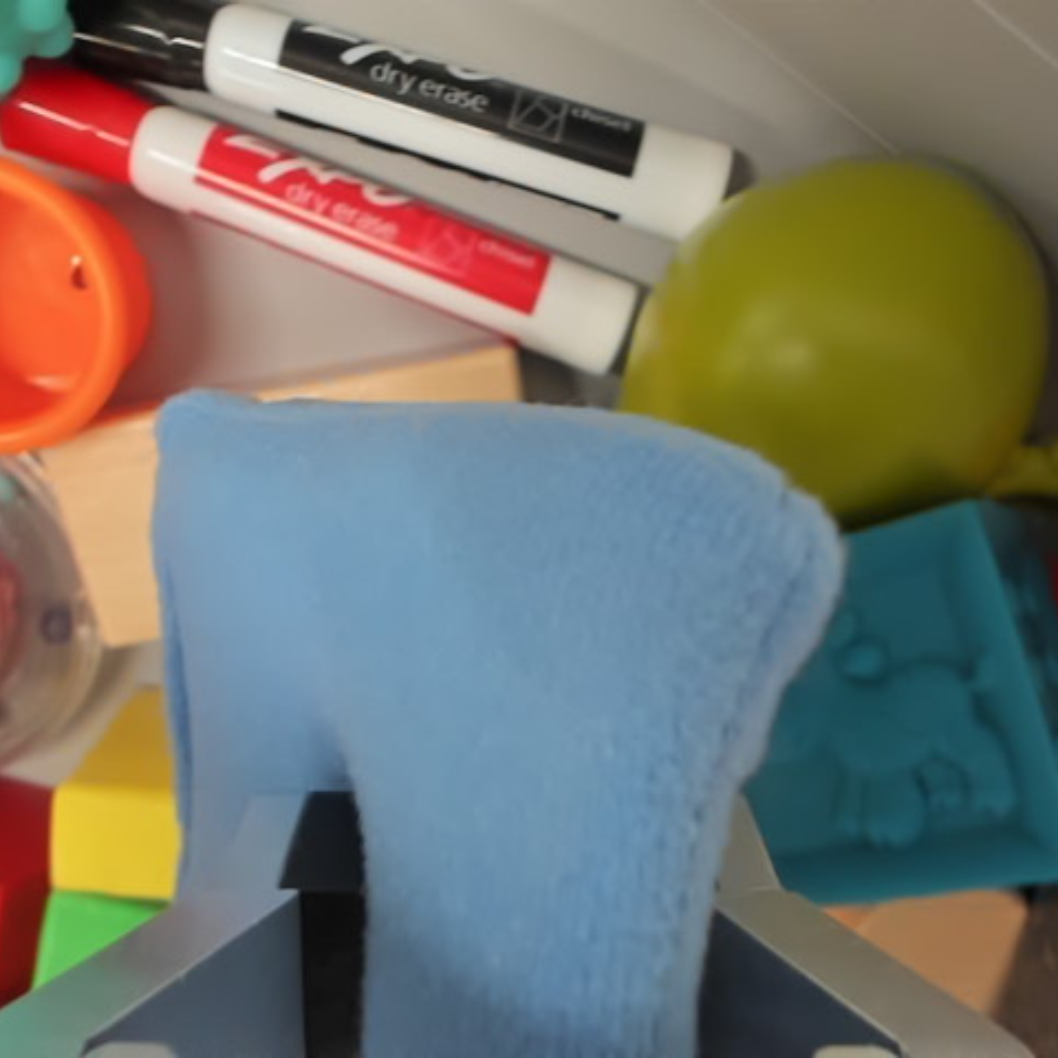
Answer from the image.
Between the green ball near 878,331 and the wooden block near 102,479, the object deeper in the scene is the wooden block.
